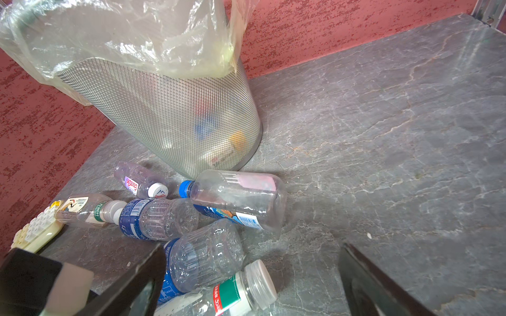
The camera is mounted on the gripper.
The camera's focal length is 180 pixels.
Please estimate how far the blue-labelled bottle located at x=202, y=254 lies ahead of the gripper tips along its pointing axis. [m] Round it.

approx. 0.07 metres

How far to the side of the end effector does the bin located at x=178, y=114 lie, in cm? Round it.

left: 9 centimetres

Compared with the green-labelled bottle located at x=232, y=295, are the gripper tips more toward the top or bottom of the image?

top

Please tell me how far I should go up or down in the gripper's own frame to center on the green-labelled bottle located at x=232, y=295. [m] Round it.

down: 0.11 metres

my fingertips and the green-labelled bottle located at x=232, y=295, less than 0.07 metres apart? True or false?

false

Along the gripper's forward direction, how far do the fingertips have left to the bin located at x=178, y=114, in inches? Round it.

approx. 7 inches

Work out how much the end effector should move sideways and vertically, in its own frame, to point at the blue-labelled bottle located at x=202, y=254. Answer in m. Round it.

left: 0.05 metres, down: 0.10 metres

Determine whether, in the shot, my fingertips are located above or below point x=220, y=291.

above

